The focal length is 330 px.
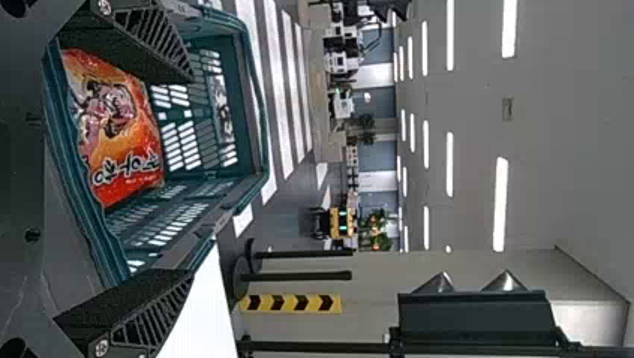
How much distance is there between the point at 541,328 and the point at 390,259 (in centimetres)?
152.7

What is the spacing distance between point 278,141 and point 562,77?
2.841m

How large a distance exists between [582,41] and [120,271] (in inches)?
128.47

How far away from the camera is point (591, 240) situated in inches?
96.31

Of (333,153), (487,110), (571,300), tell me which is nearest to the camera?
(571,300)

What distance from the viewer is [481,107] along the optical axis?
4508 mm

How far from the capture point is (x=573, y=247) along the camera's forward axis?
2664 mm

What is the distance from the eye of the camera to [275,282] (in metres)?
2.720

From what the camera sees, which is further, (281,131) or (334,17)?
(334,17)

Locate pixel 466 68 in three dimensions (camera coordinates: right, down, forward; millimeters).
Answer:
(2336, -1733, 5032)

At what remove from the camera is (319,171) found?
734.3 cm

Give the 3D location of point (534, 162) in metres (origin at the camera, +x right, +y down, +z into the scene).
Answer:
(2.153, -0.164, 3.198)

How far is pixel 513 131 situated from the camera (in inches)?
142.11

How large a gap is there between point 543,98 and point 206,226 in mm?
3558

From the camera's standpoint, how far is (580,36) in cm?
244.2

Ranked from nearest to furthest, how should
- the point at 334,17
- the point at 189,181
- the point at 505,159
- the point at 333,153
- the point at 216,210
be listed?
the point at 216,210 → the point at 189,181 → the point at 505,159 → the point at 333,153 → the point at 334,17

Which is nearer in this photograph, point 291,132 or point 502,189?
point 502,189

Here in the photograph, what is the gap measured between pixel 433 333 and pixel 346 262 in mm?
1481

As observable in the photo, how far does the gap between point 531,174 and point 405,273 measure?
5.664 feet

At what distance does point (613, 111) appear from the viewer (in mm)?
2168

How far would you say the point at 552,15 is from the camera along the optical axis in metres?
2.776

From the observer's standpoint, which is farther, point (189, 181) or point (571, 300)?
point (571, 300)

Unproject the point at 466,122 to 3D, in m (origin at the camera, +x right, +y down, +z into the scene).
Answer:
(2.389, -0.910, 5.163)
